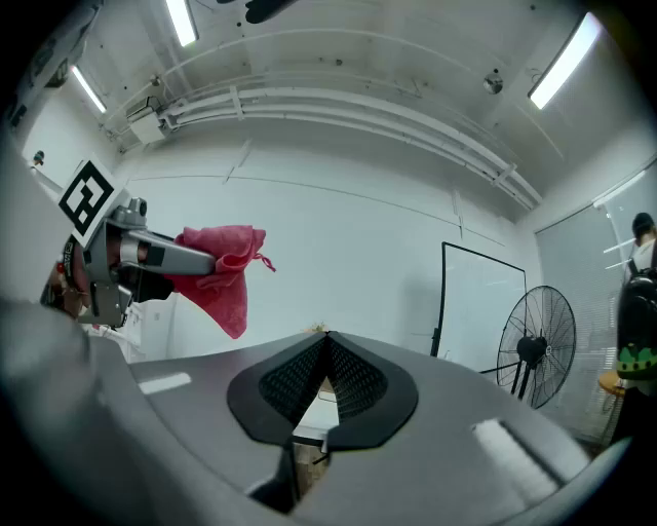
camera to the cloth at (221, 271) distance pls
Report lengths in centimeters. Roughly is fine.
It's 16 cm away.
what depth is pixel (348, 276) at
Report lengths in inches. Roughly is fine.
I'd estimate 43 in.
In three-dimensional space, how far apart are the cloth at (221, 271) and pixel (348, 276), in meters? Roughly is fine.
roughly 0.98 m
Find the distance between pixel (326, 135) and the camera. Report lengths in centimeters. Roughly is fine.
About 157 cm.
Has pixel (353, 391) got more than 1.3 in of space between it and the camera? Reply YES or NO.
YES
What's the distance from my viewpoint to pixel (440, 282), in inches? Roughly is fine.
It's roughly 45 in from the lens.
